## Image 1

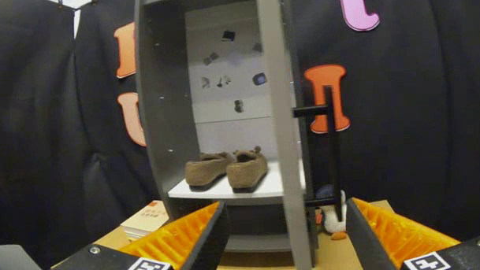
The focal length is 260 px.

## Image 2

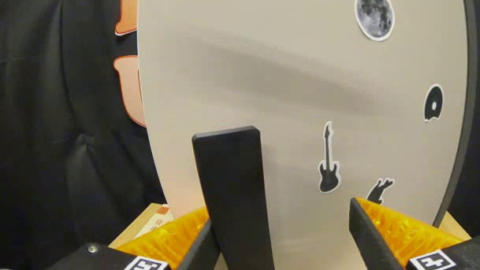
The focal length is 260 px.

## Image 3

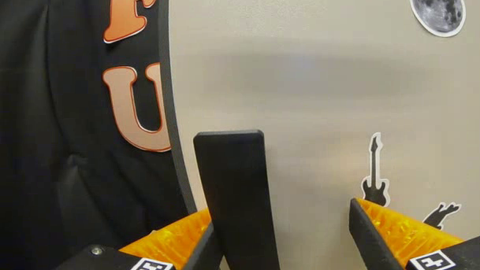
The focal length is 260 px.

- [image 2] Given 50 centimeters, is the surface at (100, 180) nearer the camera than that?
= No.
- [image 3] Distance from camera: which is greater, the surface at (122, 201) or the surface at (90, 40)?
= surface at (122, 201)
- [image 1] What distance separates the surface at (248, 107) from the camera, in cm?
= 80.9
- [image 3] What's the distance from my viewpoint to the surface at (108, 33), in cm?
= 67.0
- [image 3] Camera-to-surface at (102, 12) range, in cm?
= 65.4
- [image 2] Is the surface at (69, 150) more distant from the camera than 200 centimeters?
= No.
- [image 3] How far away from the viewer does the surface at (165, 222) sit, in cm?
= 83.6
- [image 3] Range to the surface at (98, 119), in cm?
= 76.1
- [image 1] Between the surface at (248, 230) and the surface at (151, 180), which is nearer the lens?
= surface at (248, 230)
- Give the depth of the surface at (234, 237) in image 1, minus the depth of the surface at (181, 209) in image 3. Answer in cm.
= -10.5
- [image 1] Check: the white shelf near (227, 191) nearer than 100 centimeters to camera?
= Yes.
